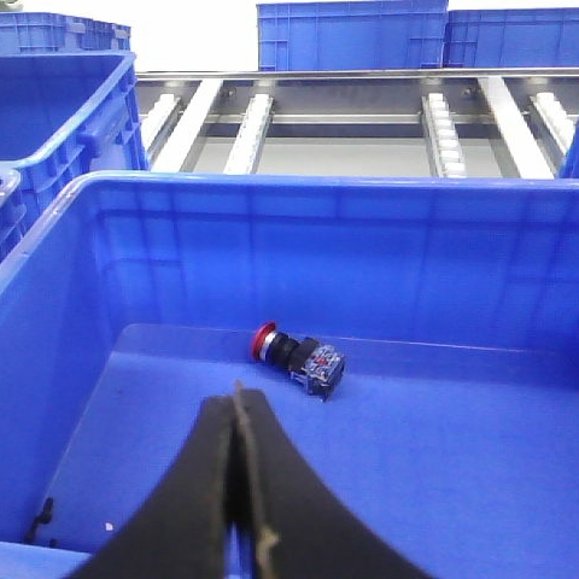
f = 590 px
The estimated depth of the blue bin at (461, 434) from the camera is 18 inches.
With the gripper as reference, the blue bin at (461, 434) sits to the right.
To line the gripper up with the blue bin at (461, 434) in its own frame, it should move 7 inches right and 8 inches down.
